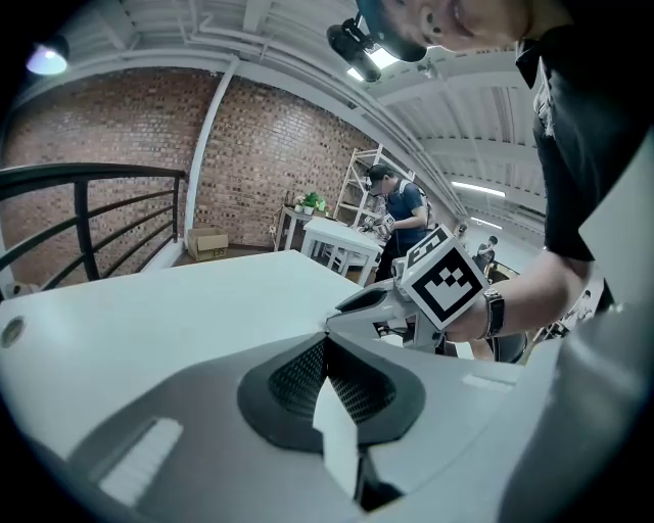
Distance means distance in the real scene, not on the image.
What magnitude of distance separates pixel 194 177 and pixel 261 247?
4.152 ft

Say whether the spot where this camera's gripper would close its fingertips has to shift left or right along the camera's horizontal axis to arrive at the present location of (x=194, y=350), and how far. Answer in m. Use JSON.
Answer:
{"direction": "left", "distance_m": 0.163}

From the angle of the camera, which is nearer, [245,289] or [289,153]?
[245,289]

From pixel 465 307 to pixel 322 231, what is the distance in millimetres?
958

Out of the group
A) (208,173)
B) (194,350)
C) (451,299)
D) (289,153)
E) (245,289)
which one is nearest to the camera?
(451,299)

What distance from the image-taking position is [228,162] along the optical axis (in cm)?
150.2

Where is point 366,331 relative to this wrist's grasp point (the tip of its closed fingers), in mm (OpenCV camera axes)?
(36, 29, 55)

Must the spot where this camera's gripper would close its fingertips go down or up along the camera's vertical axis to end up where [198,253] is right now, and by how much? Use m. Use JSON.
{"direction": "up", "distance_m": 0.121}

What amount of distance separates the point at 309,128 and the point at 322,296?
2.396 meters

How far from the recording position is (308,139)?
5.968 feet

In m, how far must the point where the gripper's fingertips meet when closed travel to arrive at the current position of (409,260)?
0.106

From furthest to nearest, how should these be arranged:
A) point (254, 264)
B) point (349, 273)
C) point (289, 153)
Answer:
1. point (349, 273)
2. point (289, 153)
3. point (254, 264)

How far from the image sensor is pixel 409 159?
2770 mm

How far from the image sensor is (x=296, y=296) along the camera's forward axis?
29.5 cm

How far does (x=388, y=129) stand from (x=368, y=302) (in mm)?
3022

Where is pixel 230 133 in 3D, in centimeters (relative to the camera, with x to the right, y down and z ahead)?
(-116.7, -152.0, 134.9)

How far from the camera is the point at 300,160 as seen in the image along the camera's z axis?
1916mm

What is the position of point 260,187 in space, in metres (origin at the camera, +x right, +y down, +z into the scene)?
(-0.893, -0.956, 1.825)

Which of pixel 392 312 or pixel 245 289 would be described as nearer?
pixel 392 312

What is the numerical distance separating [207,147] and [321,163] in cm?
152.6

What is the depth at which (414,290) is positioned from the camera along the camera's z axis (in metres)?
0.120

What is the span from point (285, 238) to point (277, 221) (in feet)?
0.941

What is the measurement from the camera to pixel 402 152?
260.9 centimetres

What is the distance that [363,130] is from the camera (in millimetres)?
2071

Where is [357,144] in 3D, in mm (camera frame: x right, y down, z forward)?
(476, -1895, 2160)

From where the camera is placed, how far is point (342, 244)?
1021 mm

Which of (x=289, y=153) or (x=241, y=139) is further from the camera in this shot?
(x=289, y=153)
